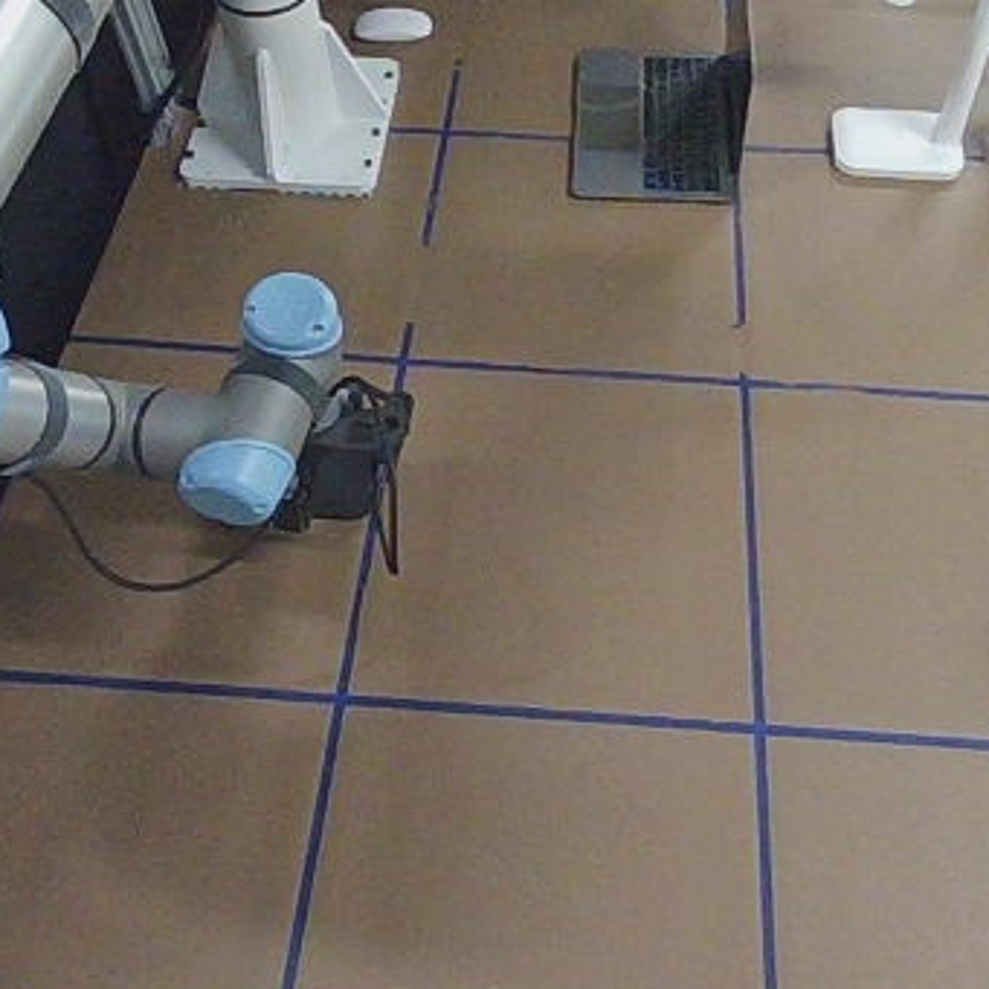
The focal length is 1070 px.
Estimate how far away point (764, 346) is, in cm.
126.4
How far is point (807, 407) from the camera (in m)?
1.22
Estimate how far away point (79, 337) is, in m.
1.27
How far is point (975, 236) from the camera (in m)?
1.37
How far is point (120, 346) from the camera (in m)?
1.26
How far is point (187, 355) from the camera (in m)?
1.26
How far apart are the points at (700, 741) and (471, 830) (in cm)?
22.6
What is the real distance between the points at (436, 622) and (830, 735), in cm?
39.3
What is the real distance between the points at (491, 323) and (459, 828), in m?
0.58
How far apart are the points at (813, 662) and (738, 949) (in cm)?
27.0
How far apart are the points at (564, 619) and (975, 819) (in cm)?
41.4
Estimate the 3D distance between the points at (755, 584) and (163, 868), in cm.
61.1
